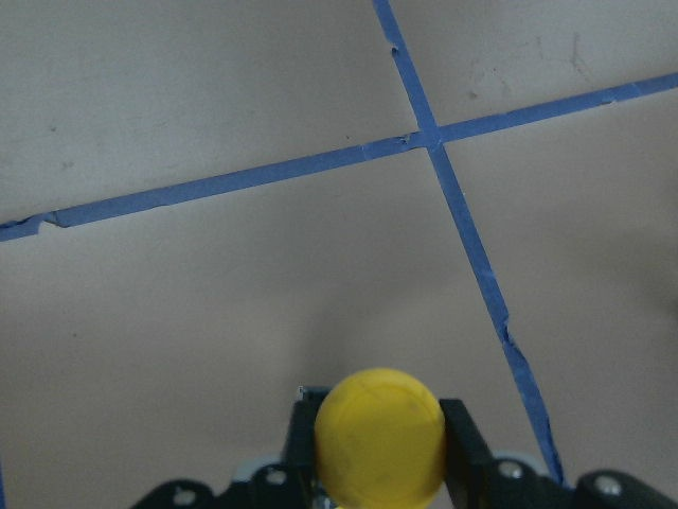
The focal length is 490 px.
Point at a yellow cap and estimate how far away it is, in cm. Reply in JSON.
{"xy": [379, 421], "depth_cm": 13.6}
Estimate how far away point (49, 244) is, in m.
0.238
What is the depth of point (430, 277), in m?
0.252
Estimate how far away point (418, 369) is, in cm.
23.9
